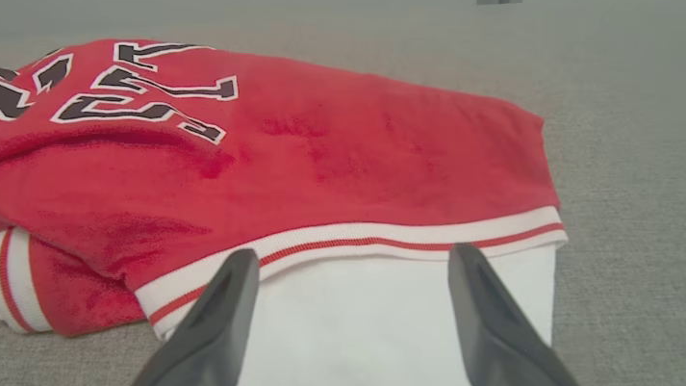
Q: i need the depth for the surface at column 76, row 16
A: about 68.5 cm
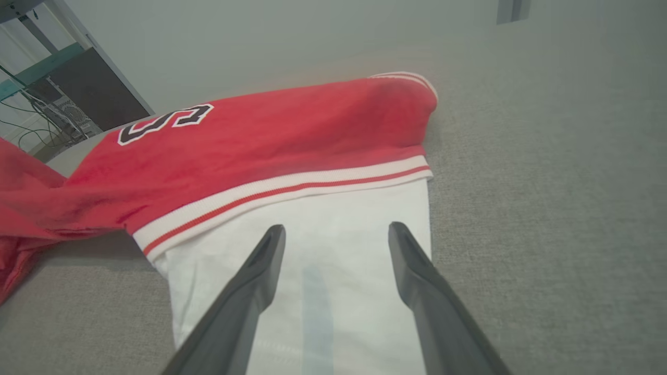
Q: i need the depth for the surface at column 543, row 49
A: about 21.3 cm
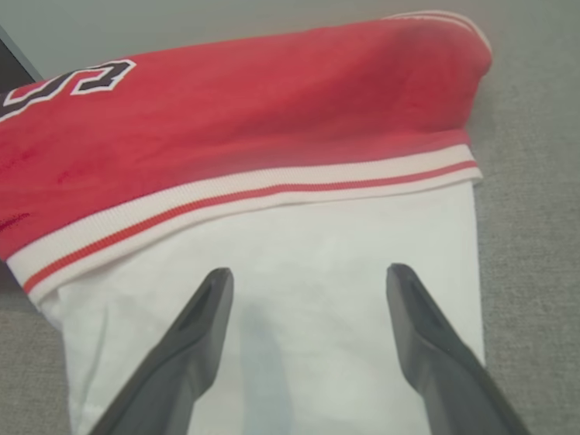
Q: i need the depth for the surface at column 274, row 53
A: about 14.9 cm
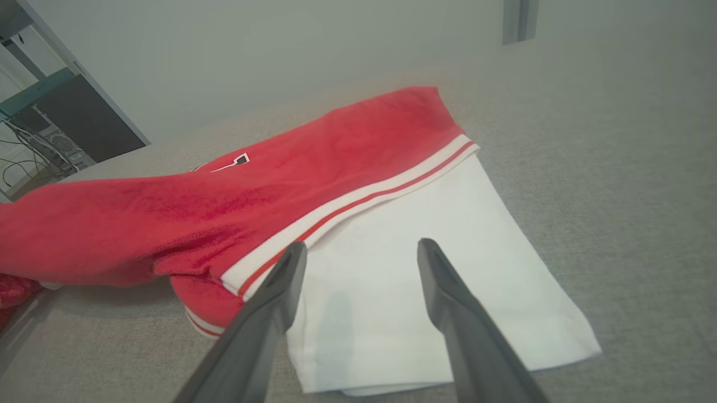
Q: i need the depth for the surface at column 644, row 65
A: about 20.1 cm
